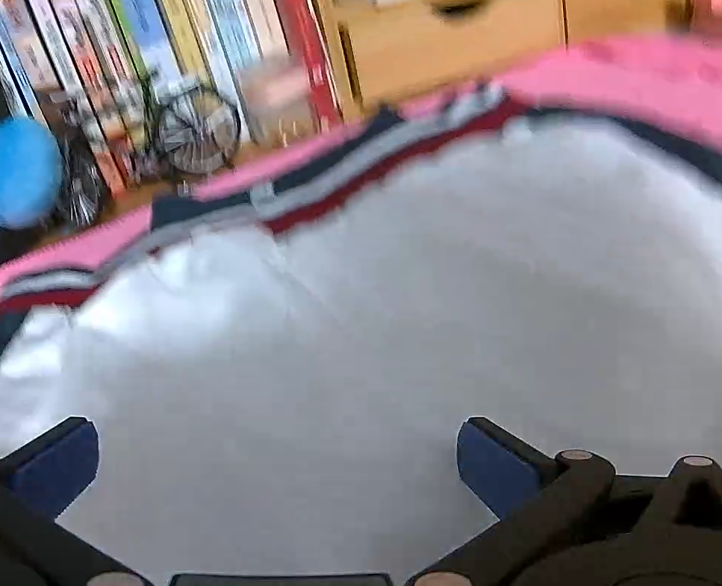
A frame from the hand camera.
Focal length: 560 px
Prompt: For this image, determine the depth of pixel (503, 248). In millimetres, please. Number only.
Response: 232

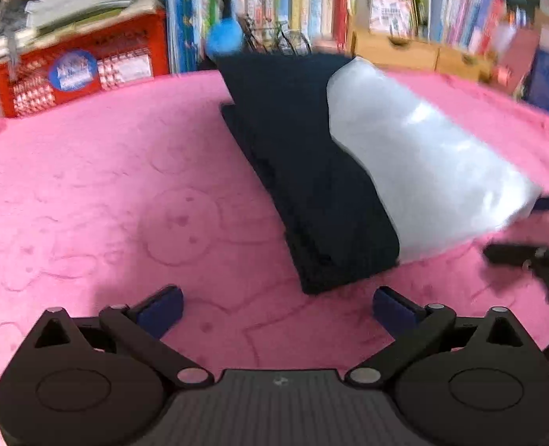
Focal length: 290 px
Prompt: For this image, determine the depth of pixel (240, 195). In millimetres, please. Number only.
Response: 209

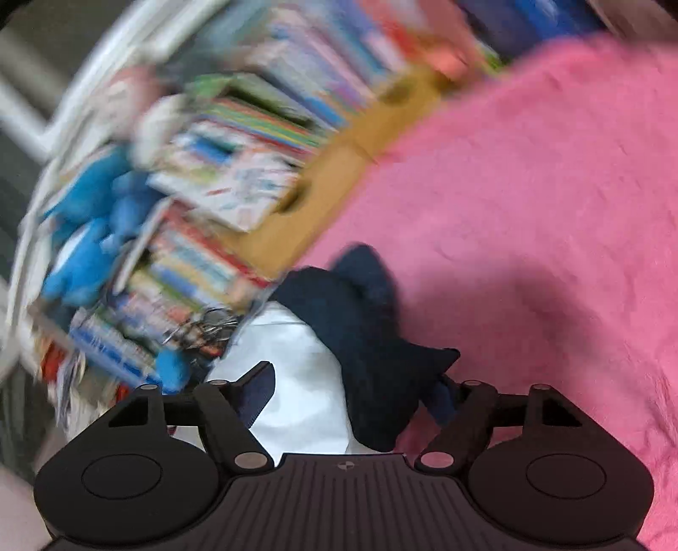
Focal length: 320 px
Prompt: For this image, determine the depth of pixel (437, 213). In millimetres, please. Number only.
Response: 277

